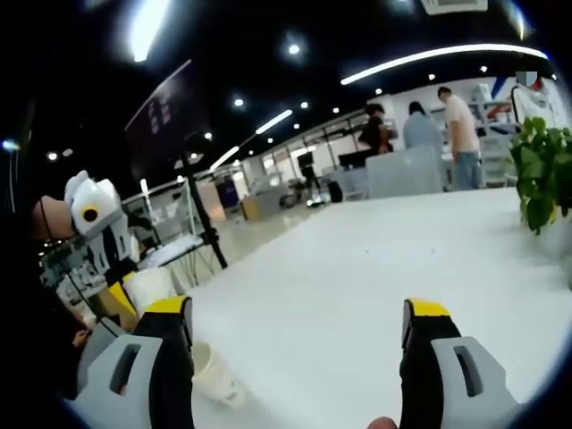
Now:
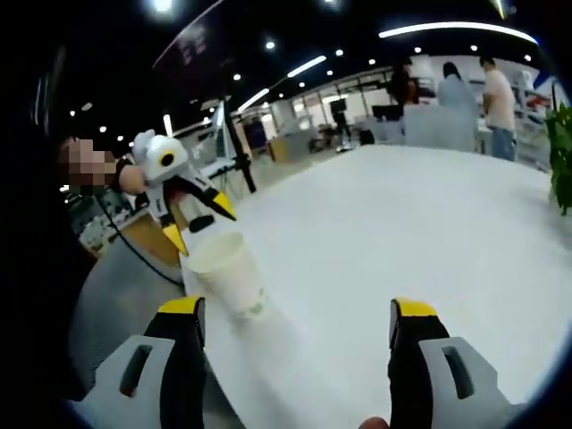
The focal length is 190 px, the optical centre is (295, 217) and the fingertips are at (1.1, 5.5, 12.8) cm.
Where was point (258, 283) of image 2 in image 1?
[230, 380]
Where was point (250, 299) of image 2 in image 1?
[225, 392]
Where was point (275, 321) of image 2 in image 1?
[253, 407]
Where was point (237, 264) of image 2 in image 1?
[207, 370]
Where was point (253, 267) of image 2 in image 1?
[225, 368]
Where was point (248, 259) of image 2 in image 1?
[219, 364]
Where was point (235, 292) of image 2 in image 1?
[211, 388]
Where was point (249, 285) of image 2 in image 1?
[223, 382]
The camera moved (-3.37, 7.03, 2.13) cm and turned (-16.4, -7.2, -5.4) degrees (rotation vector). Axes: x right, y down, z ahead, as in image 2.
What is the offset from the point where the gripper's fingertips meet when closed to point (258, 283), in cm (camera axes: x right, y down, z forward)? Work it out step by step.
Match in image 1: (230, 380)
Lens distortion: too large to triangulate
Depth by eye ≈ 20.8 cm
Right of the camera ≈ -4.3 cm
Down from the camera ≈ 7.7 cm
Offset = (right, down, depth) - fingertips = (-4.3, 7.7, 20.8) - (1.1, 5.5, 12.8) = (-5.4, 2.2, 8.0) cm
If I closed now, would that point be between the fingertips? no
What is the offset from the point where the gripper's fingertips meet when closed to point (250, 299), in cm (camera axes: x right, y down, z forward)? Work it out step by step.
Match in image 1: (225, 392)
Lens distortion: too large to triangulate
Depth by eye ≈ 20.0 cm
Right of the camera ≈ -5.2 cm
Down from the camera ≈ 9.5 cm
Offset = (right, down, depth) - fingertips = (-5.2, 9.5, 20.0) - (1.1, 5.5, 12.8) = (-6.3, 4.0, 7.2) cm
If I closed now, would that point be between the fingertips? no
